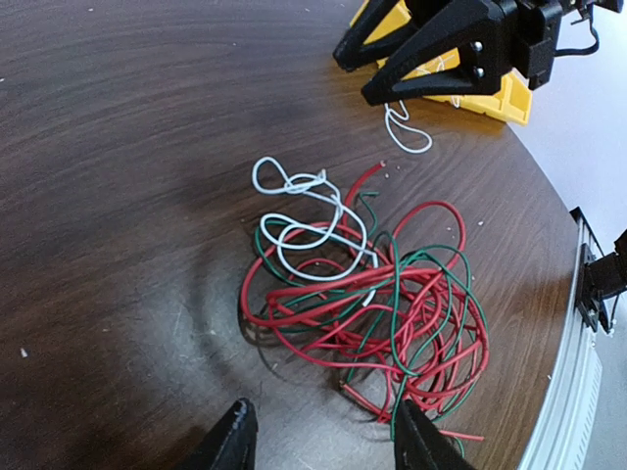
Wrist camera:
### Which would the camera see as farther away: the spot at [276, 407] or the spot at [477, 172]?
spot at [477, 172]

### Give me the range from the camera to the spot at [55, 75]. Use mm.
166

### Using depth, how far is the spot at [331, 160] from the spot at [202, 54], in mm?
150

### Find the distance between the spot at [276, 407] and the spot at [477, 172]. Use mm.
351

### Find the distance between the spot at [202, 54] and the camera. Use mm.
241

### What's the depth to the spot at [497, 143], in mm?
461

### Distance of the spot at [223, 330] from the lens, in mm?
159

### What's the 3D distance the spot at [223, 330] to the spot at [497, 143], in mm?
494

